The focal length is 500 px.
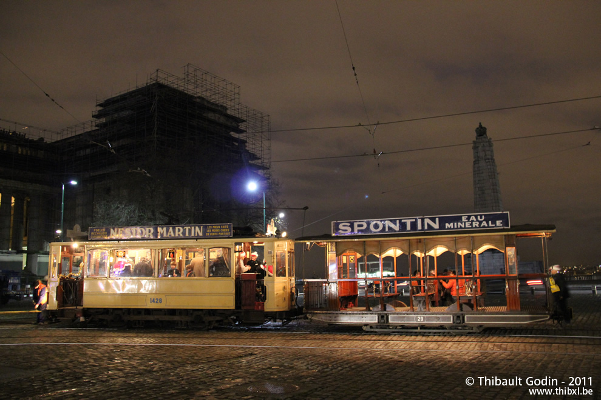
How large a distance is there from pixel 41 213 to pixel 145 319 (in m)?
57.0

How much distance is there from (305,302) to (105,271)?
7597mm

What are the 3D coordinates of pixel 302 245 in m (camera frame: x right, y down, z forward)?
(0.07, 1.56, 17.06)

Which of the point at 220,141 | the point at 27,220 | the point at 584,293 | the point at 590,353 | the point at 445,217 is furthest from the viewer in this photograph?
the point at 27,220

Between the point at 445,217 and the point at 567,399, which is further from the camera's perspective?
the point at 445,217

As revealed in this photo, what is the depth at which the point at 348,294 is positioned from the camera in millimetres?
17625

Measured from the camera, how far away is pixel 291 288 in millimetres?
17453

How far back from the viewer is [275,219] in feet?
146

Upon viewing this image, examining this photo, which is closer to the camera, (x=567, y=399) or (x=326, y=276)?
(x=567, y=399)

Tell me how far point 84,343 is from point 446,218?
11109 mm

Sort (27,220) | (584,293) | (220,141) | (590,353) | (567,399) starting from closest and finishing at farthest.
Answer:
(567,399) → (590,353) → (584,293) → (220,141) → (27,220)

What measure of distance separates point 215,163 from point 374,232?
31.1m

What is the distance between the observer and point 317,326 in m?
17.5

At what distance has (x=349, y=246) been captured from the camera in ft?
53.2

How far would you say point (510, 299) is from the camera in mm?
14461

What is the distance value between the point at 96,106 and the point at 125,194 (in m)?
25.3

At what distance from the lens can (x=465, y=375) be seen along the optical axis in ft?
29.3

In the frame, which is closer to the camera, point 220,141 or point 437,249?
point 437,249

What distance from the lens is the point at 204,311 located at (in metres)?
17.0

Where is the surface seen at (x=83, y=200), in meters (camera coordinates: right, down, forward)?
(-27.31, 0.11, 62.34)

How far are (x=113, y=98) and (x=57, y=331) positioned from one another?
149 feet

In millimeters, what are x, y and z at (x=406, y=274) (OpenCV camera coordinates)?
(3909, 2744, 18281)

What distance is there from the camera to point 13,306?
31.5 meters
